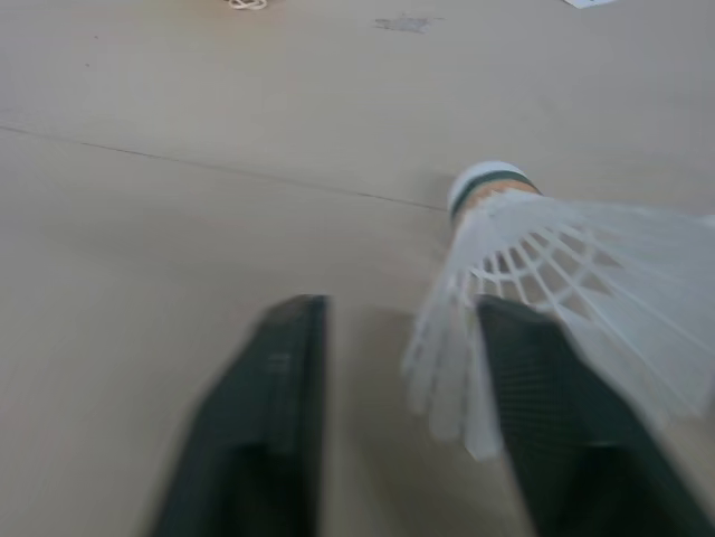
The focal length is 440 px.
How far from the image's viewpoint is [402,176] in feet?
0.52

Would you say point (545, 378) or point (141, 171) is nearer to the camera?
point (545, 378)

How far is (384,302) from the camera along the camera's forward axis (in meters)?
0.12

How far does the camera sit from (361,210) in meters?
0.15

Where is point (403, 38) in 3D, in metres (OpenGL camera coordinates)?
(0.025, 0.125, -0.240)

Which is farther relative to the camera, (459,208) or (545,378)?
(459,208)

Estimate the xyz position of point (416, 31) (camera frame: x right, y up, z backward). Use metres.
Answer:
(0.032, 0.132, -0.246)

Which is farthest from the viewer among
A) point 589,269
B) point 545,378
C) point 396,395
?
point 589,269

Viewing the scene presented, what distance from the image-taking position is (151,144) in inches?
6.67

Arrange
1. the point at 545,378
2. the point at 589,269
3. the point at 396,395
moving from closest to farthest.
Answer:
the point at 545,378 < the point at 396,395 < the point at 589,269

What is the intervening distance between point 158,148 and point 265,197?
2.11 inches

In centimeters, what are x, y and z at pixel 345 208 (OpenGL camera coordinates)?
(-0.4, 2.0, -14.7)

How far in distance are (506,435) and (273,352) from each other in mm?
44

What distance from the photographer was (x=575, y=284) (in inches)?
4.97

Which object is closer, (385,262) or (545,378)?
(545,378)

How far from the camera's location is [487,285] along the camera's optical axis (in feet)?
0.40

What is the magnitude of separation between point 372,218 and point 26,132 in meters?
0.14

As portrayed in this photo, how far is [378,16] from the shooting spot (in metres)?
0.26

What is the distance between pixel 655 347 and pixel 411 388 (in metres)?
0.07

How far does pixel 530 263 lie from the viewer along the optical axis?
0.13 metres

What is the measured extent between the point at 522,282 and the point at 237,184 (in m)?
0.10

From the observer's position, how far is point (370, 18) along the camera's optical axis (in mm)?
259

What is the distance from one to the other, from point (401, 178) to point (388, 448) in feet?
0.33
